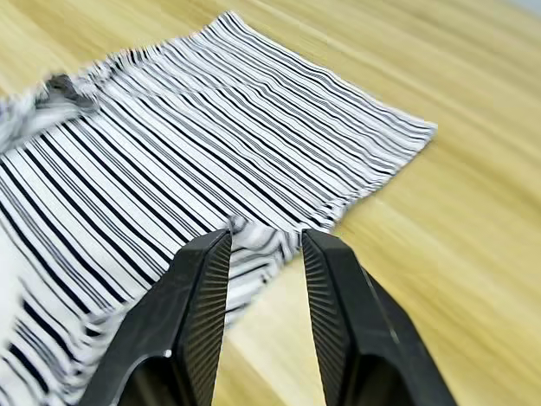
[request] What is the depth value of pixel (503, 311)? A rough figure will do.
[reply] 7 inches
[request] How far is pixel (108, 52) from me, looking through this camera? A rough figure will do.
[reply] 12 inches
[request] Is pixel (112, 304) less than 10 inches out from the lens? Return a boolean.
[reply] true
